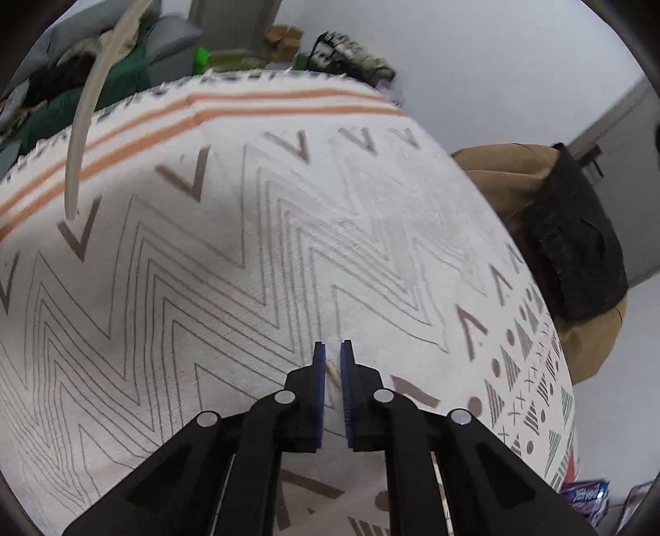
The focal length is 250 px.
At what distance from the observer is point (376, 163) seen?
214mm

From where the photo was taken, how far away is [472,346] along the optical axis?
6.86 inches

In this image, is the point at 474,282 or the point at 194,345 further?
the point at 474,282

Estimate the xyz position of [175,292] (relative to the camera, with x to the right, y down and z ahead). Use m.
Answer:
(-0.081, 0.005, 0.115)

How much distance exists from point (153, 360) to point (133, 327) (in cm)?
2.1

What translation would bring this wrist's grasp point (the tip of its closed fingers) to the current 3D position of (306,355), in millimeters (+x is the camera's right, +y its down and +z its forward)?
(-13, 1, -1)

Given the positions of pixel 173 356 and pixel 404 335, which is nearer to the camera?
pixel 173 356

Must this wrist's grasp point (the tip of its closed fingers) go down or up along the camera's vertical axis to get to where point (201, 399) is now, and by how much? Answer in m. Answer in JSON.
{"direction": "down", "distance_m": 0.020}

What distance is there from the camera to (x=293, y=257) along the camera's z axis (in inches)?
5.70

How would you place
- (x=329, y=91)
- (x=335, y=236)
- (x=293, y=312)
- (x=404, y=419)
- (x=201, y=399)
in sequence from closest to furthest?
(x=404, y=419)
(x=201, y=399)
(x=293, y=312)
(x=335, y=236)
(x=329, y=91)

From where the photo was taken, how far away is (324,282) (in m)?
0.146

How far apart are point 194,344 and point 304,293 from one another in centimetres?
6.5

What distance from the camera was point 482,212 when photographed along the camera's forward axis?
0.265m

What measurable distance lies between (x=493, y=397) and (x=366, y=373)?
0.509 ft

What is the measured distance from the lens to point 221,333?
0.117 m

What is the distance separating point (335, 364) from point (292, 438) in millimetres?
67

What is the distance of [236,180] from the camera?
14.9 centimetres

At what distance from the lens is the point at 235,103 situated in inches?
6.94

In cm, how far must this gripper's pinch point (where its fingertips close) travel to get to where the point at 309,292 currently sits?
3.6

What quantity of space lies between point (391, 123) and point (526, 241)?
0.989ft

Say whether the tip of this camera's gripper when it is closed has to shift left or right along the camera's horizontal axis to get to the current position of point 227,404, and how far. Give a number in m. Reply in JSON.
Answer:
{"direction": "left", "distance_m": 0.051}

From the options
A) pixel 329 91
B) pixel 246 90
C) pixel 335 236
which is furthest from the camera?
pixel 329 91

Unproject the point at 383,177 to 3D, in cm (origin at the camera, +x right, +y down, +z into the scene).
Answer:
(4.7, -9.3, 20.8)

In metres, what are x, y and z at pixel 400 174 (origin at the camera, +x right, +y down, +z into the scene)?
(0.068, -0.105, 0.222)

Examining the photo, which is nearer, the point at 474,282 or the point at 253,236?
the point at 253,236

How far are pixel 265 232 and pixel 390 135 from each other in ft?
0.674

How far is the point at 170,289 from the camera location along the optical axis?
114 mm
